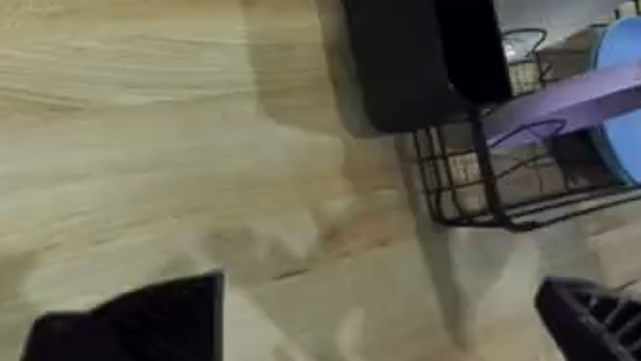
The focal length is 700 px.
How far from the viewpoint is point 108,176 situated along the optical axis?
0.439m

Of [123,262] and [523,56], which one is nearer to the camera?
[123,262]

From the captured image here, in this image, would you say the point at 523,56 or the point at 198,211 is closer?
the point at 198,211

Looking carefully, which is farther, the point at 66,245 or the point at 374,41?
the point at 374,41

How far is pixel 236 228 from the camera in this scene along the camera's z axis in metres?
0.489

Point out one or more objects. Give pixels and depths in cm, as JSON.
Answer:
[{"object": "plate", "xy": [559, 100], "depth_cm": 53.4}]

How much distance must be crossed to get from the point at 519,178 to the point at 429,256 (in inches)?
5.53

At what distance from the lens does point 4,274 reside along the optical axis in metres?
0.389

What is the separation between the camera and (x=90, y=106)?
17.37 inches

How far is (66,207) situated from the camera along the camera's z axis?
1.374 feet

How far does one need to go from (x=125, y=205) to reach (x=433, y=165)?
0.924 feet

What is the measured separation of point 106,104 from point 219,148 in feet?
0.284

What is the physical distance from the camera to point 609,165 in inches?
27.59

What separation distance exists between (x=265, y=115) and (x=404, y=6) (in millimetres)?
124

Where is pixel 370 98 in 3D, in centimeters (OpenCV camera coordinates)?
(3.5, -6.0, 52.9)

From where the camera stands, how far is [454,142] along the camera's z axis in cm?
63.3

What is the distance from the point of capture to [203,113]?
1.612ft

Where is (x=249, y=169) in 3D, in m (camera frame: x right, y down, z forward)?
(-0.052, -0.008, 0.505)
